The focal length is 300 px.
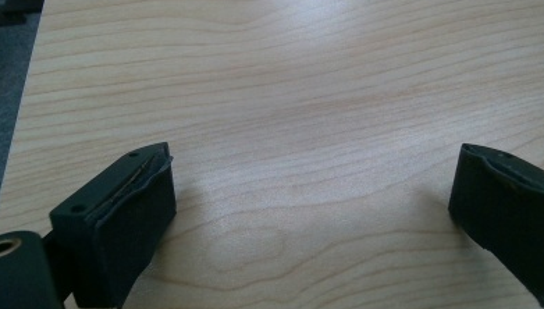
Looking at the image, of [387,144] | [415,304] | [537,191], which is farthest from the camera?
[387,144]

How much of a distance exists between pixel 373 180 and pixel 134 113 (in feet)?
0.304

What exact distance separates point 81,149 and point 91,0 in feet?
0.262

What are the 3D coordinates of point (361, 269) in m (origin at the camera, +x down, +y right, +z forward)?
(0.035, 0.027, 0.091)

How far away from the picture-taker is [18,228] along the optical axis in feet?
0.333

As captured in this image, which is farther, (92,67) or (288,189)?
(92,67)

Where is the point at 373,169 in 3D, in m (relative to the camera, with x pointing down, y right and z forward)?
(0.005, 0.035, 0.104)

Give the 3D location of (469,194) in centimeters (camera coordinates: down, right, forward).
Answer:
(1.0, 5.2, 7.8)

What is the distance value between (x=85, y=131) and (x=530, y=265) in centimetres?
14.0

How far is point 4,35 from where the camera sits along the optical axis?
0.983 m

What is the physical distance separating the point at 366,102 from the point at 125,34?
108mm

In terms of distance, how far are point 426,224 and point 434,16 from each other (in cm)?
9.6

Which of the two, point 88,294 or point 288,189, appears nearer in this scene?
point 88,294

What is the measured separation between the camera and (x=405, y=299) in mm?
87

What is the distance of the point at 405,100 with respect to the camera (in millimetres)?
115

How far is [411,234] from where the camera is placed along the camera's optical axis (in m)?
0.095

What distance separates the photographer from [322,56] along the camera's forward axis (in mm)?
126

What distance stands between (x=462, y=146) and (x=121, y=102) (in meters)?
0.119

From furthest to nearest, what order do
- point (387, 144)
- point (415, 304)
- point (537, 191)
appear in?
point (387, 144), point (415, 304), point (537, 191)

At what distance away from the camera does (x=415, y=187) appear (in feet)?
0.331

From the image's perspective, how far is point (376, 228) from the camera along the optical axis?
96 mm

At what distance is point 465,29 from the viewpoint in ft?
0.424

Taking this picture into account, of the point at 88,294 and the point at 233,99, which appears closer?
the point at 88,294
